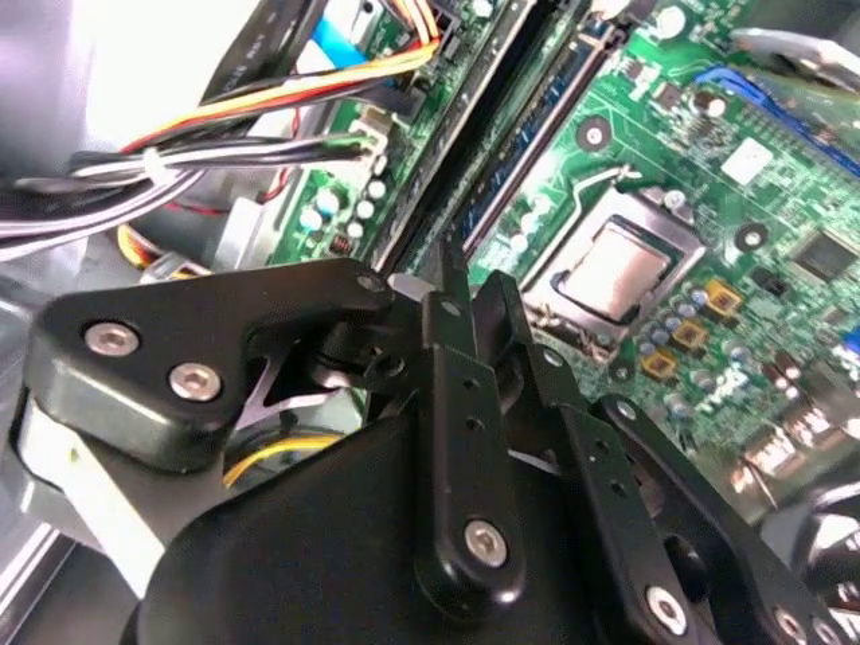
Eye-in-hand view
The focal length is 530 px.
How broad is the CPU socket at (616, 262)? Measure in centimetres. 6.5 centimetres
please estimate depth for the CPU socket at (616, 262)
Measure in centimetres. 20.1 centimetres
